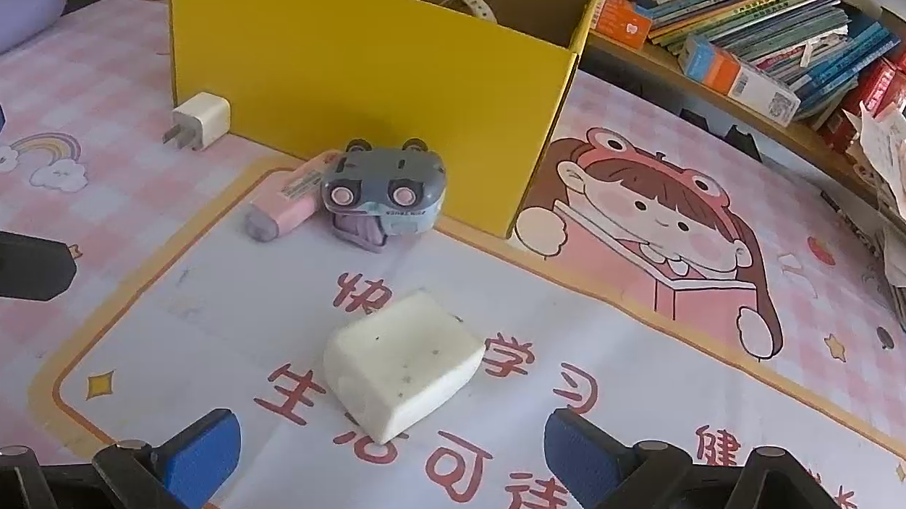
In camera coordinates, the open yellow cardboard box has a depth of twenty-six centimetres.
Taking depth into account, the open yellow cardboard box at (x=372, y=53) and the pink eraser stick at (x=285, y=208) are nine centimetres apart.
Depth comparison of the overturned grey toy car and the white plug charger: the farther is the white plug charger.
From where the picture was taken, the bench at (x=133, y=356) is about twenty-two centimetres away.
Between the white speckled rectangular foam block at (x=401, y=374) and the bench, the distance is twelve centimetres.
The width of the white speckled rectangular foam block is six centimetres.
